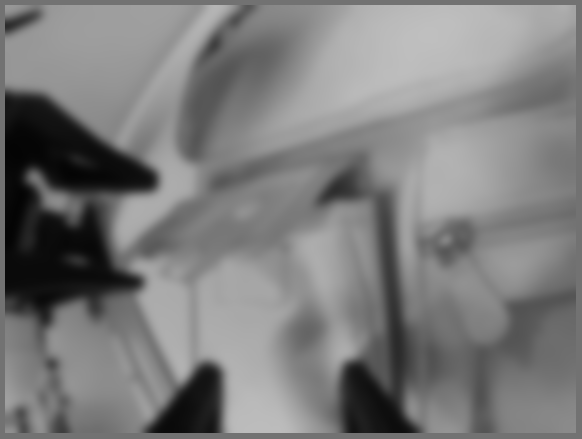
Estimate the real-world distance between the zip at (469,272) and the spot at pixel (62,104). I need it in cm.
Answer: 68 centimetres
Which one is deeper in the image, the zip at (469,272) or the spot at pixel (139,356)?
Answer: The spot at pixel (139,356)
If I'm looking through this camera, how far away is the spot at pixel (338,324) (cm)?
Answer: 10 centimetres
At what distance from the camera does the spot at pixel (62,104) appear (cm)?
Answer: 48 centimetres
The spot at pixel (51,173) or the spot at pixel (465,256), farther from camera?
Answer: The spot at pixel (51,173)
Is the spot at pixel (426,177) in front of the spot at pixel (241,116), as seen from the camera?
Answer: Yes
